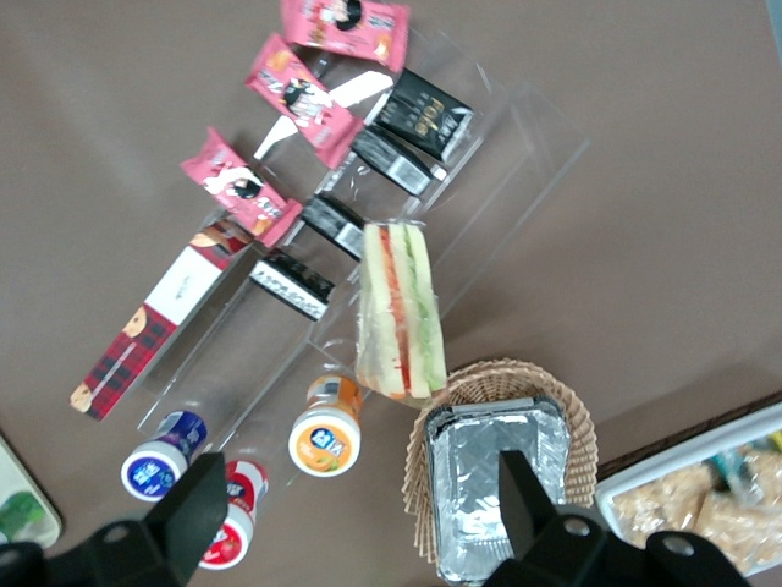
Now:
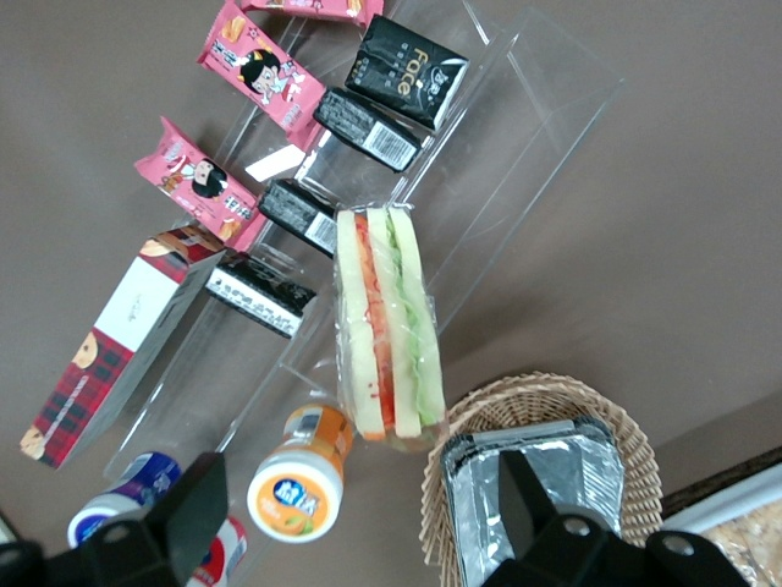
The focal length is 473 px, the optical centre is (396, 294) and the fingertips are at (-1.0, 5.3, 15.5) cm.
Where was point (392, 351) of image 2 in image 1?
[409, 336]
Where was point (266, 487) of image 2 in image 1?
[305, 434]
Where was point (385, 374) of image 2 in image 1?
[404, 353]
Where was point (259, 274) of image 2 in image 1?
[293, 267]
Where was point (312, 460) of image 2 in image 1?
[340, 415]
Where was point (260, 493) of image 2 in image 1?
[300, 438]
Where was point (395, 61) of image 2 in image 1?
[415, 106]
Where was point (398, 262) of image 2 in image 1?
[413, 268]
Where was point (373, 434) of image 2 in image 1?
[397, 395]
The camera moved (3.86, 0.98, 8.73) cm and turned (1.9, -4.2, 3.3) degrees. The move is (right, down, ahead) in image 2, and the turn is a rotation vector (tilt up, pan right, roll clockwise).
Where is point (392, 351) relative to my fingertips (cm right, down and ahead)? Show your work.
Match in image 1: (409, 336)
Lens distortion: small
Corrected for the turn = (409, 336) rotated by (-1.9, 4.2, -3.3) degrees = (447, 350)
Disparity in x = 447 - 392 = 55 px
Pixels from centre = 447 - 396 = 51 px
Depth = (focal length × move right - pixels from centre × move ahead) / disparity = (473 × 3.86 - 51 × 8.73) / 55 = (1825.78 - 445.23) / 55 = 1380.55 / 55 = 25.1 cm
Right of the camera = (x - centre x) × depth / focal length = (392 - 396) × 25.1 / 473 = -0.2 cm
Down from the camera = (y - centre y) × depth / focal length = (351 - 294) × 25.1 / 473 = 3.0 cm
Offset = (right, down, depth) - fingertips = (-0.2, 3.0, 25.1) - (-1.0, 5.3, 15.5) = (0.8, -2.3, 9.6) cm
Between the fingers? no
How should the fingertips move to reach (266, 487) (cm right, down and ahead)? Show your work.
Match in image 1: (305, 434)
Lens distortion: small
Corrected for the turn = (305, 434) rotated by (-1.9, 4.2, -3.3) degrees = (348, 454)
Disparity in x = 348 - 266 = 82 px
Pixels from centre = 348 - 396 = -48 px
Depth = (focal length × move right - pixels from centre × move ahead) / disparity = (473 × 3.86 - (-48) × 8.73) / 82 = (1825.78 - (-419.04)) / 82 = 2244.82 / 82 = 27.4 cm
Right of the camera = (x - centre x) × depth / focal length = (266 - 396) × 27.4 / 473 = -7.5 cm
Down from the camera = (y - centre y) × depth / focal length = (487 - 294) × 27.4 / 473 = 11.2 cm
Offset = (right, down, depth) - fingertips = (-7.5, 11.2, 27.4) - (-1.0, 5.3, 15.5) = (-6.5, 5.9, 11.9) cm
Between the fingers? no
